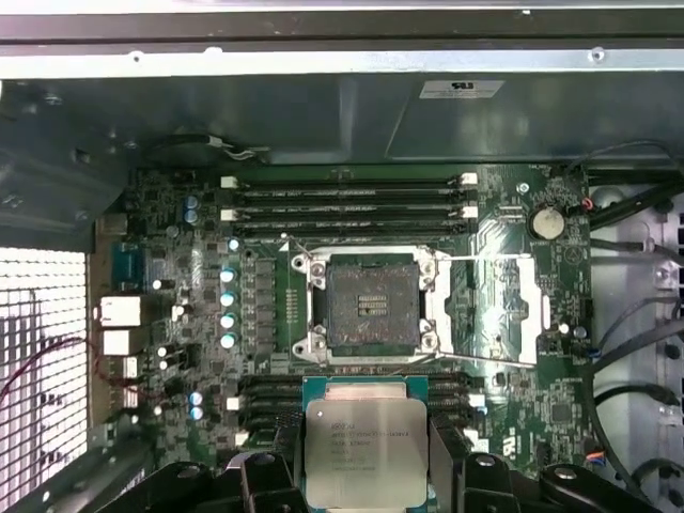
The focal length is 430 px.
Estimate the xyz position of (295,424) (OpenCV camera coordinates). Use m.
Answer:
(-0.015, 0.054, 0.140)

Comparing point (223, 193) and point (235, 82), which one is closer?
point (235, 82)

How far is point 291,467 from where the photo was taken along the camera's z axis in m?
0.114

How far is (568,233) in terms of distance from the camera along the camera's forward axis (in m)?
0.275

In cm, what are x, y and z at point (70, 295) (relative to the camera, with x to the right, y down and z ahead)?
(-14.3, 1.8, 22.2)

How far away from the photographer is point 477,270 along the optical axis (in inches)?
10.78

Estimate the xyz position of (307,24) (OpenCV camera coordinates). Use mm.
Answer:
(-10, -70, 125)

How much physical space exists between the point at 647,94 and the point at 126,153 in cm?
24.1

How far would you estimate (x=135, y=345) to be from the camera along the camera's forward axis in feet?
0.829

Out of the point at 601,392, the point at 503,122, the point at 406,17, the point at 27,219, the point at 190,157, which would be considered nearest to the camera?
the point at 406,17

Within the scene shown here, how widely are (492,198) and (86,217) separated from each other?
23.6 centimetres

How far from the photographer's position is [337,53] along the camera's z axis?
0.126 metres

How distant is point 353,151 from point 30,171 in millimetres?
156

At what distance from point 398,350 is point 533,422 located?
0.330 feet

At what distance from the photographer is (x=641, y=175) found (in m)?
0.289

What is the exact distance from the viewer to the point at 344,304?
0.887ft

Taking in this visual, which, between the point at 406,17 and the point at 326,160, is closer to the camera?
the point at 406,17

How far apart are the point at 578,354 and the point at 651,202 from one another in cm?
11.4

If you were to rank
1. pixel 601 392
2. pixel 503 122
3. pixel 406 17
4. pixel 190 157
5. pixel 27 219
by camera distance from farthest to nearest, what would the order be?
1. pixel 601 392
2. pixel 190 157
3. pixel 503 122
4. pixel 27 219
5. pixel 406 17

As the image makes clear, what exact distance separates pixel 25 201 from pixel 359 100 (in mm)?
141

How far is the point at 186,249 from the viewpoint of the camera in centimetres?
27.4

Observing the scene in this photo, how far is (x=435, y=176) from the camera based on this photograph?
272 millimetres

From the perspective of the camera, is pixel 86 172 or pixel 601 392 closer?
pixel 86 172
